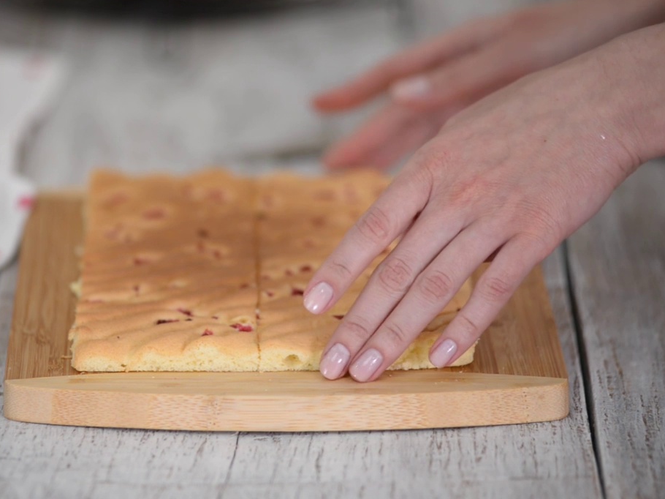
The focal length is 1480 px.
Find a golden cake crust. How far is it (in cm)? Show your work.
Location: (219, 271)
Opposite edges: (76, 285), (468, 282)
Apparent size = sqrt((468 - 76)**2 + (285 - 282)**2) = 392 px
Physical size ~ 18.1 cm
Depth = focal length * physical size / apparent size = 1480 * 18.1 / 392 = 68.3 cm
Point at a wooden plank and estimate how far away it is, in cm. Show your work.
Location: (266, 395)
Opposite edges: (13, 343), (565, 395)
Apparent size = sqrt((565 - 13)**2 + (395 - 343)**2) = 554 px
Physical size ~ 23.2 cm
Depth = focal length * physical size / apparent size = 1480 * 23.2 / 554 = 62.0 cm
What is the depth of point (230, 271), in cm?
67.9
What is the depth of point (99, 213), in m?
0.73
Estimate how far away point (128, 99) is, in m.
0.90
